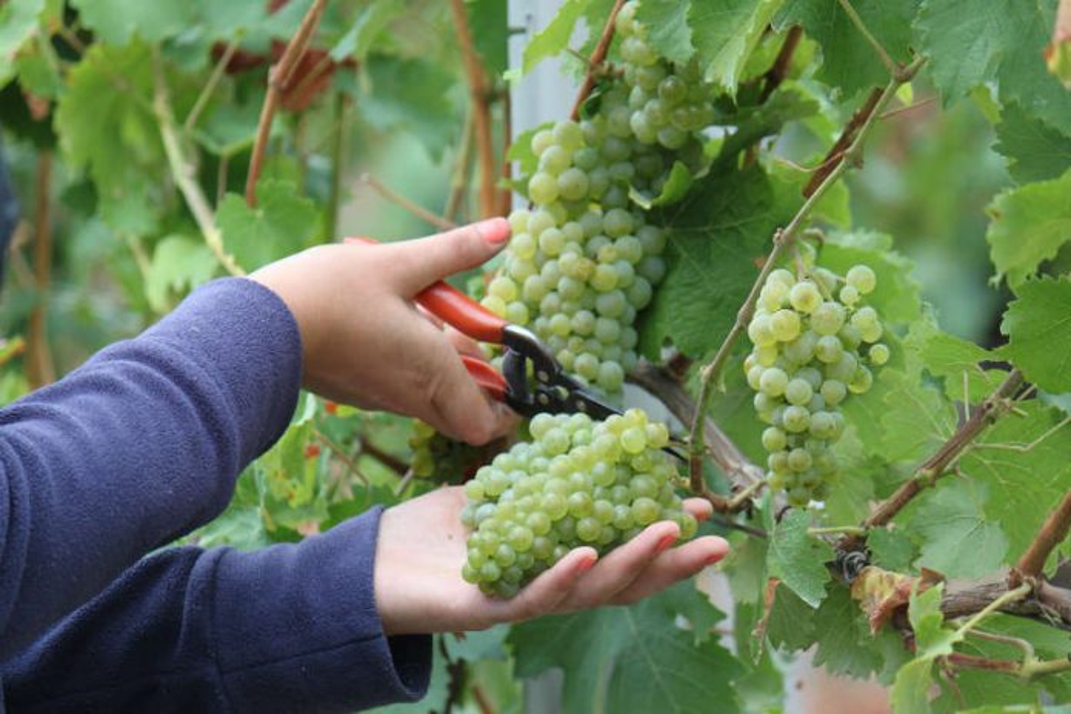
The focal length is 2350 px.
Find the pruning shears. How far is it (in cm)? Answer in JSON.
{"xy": [513, 362], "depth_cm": 122.3}
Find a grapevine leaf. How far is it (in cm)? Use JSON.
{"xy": [710, 260], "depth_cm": 123.3}
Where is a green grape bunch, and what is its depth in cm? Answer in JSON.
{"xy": [811, 370], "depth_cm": 108.0}
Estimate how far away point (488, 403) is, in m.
1.244
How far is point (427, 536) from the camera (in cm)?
118.8
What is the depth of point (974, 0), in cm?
102.1
